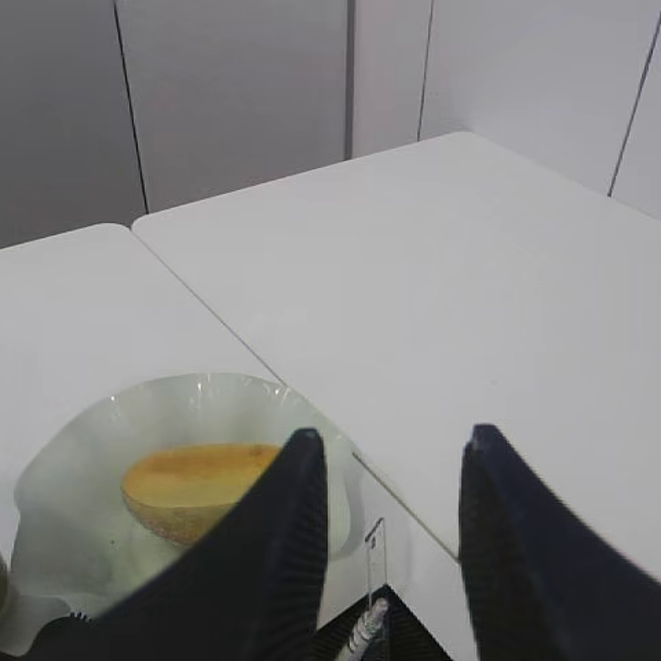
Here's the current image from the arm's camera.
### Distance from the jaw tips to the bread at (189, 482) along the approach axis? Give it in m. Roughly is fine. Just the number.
0.26

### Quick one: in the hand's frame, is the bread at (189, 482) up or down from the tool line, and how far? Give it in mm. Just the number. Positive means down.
218

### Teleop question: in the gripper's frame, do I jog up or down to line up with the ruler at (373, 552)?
down

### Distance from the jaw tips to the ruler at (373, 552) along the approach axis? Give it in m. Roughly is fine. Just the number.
0.27

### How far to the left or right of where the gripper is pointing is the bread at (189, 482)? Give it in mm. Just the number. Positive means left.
129

